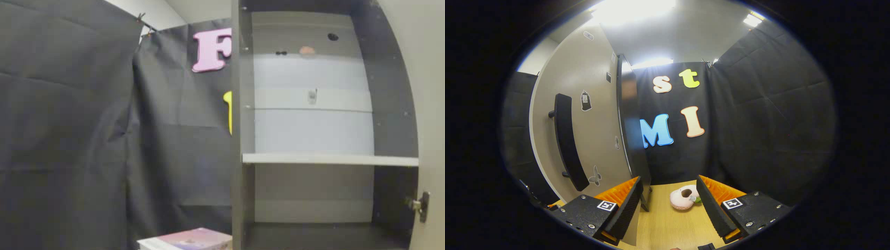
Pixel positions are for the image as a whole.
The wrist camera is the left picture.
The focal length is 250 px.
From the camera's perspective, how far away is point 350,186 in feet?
1.98

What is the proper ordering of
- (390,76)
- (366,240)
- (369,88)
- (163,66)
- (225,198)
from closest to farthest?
(366,240) < (390,76) < (369,88) < (225,198) < (163,66)

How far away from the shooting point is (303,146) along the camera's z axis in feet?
2.28

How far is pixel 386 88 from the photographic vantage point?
1.772ft

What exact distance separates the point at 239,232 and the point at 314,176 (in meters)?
0.33

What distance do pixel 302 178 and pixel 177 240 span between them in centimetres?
40.8

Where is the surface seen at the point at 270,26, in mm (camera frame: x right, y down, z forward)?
(164, -417, 810)

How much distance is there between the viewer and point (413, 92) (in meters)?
0.39

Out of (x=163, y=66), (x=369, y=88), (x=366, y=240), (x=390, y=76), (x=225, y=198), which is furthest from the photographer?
(x=163, y=66)

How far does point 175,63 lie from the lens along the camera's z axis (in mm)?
1326

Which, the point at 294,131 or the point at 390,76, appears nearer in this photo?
the point at 390,76

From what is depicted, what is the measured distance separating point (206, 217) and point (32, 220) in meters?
0.73

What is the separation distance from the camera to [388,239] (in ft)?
1.29

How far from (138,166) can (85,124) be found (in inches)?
13.77

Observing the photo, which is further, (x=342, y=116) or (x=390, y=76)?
(x=342, y=116)

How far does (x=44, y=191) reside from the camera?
2.273ft

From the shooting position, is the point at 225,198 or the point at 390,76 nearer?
the point at 390,76

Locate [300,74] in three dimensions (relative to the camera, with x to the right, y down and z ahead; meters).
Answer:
(0.247, -0.199, 0.749)

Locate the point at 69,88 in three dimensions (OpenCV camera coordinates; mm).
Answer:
(-664, -228, 913)

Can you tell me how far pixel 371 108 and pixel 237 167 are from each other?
0.54 m

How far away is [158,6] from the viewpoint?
2.50 metres

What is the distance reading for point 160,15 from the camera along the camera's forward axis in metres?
2.53

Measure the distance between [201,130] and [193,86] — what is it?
28.5 centimetres
